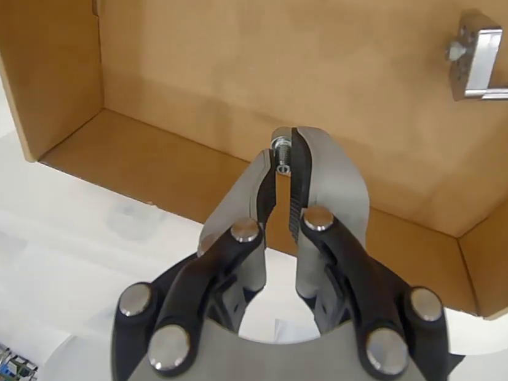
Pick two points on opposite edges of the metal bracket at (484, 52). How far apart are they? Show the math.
Physical size ≈ 4.4 cm
Edge pixels: (480, 12), (490, 100)
Size in the image = sqrt((490 - 480)^2 + (100 - 12)^2) = 89 px
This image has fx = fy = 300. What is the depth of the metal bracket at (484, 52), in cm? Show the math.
Depth = focal length * physical size / size in the image = 300 * 4.4 / 89 = 14.8 cm
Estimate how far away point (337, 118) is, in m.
0.192
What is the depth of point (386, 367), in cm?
5.4
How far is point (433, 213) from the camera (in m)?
0.227
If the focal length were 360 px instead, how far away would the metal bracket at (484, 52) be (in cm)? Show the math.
Depth = focal length * physical size / size in the image = 360 * 4.4 / 89 = 17.8 cm
